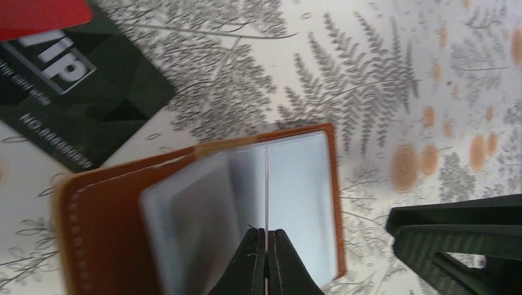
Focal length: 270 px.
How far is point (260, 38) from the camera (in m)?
0.14
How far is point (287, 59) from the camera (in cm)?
15.3
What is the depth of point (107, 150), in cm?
10.7
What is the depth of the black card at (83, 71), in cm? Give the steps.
Physical size ≈ 5.2 cm
Edges: (19, 132), (123, 35)
Size in the image = √((123 - 19)² + (132 - 35)²) = 142 px
Distance from the camera = focal length · physical size / size in the image = 270 · 5.2 / 142 = 9.9 cm
